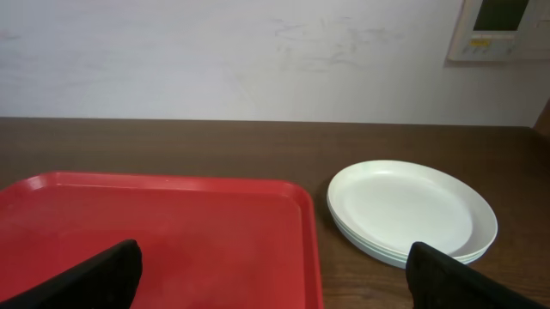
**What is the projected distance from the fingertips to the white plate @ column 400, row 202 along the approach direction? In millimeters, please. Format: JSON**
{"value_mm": 243}

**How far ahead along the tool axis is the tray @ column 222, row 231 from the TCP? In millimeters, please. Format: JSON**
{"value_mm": 190}

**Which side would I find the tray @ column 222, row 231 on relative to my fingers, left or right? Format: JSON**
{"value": "left"}

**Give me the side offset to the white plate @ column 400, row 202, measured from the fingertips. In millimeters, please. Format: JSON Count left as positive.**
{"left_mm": -170}

